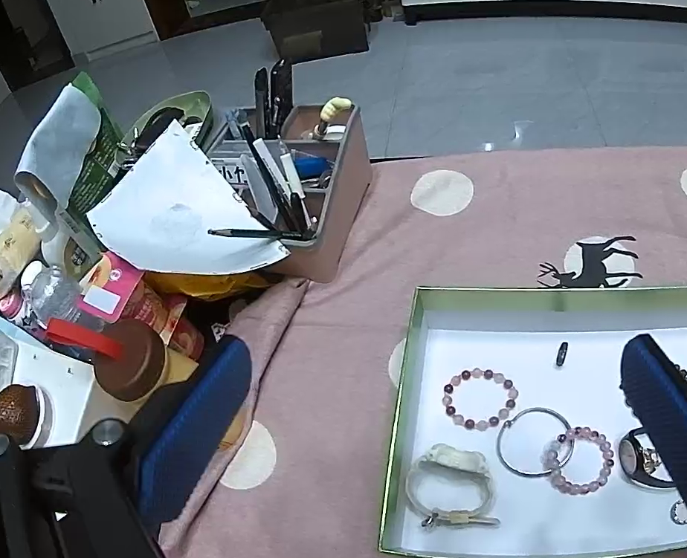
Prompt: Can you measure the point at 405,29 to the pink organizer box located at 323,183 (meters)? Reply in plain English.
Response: Straight line: 1.488 m.

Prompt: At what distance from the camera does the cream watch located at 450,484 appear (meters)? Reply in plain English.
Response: 0.329 m, roughly.

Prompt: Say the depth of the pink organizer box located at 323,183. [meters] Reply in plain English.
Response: Somewhere near 0.463 m.

